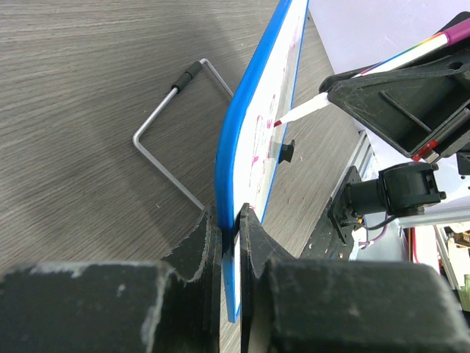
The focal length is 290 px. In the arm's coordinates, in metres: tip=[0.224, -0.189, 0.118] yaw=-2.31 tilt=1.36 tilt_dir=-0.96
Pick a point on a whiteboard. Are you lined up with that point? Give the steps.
Whiteboard: at (239, 187)
Spot straight below the gripper: (126, 240)
Offset right in the image ≈ -0.020 m (measured in the arm's xy plane; from this camera angle, the point appears right of the landing spot)
Offset up in the image ≈ 0.002 m
Image right, in the arm's axes = (cos(yaw), sin(yaw)) = (cos(-2.31), sin(-2.31)) = (-0.674, -0.739)
Image up, in the arm's axes = (-sin(yaw), cos(yaw)) = (0.739, -0.674)
Move = offset right × image right + offset up × image up = -0.020 × (-0.674, -0.739) + 0.002 × (0.739, -0.674) = (0.015, 0.013) m
Goal = tip + move = (0.224, -0.189) + (0.015, 0.013) = (0.239, -0.176) m
Distance to move = √(0.015² + 0.013²) = 0.01985 m
Lined up (within 0.02 m)? 0.01985 < 0.02, so yes
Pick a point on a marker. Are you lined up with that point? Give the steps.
Marker: at (451, 36)
Spot straight below the gripper: (126, 240)
Offset right in the image ≈ 0.107 m
Offset up in the image ≈ 0.125 m
Image right, in the arm's axes = (cos(yaw), sin(yaw)) = (cos(-2.31), sin(-2.31)) = (-0.674, -0.739)
Image up, in the arm's axes = (-sin(yaw), cos(yaw)) = (0.739, -0.674)
Move = offset right × image right + offset up × image up = 0.107 × (-0.674, -0.739) + 0.125 × (0.739, -0.674) = (0.020, -0.163) m
Goal = tip + move = (0.224, -0.189) + (0.020, -0.163) = (0.244, -0.352) m
Distance to move = √(0.020² + (-0.163)²) = 0.164 m
Lined up (within 0.02 m)? 0.164 ≥ 0.02, so no
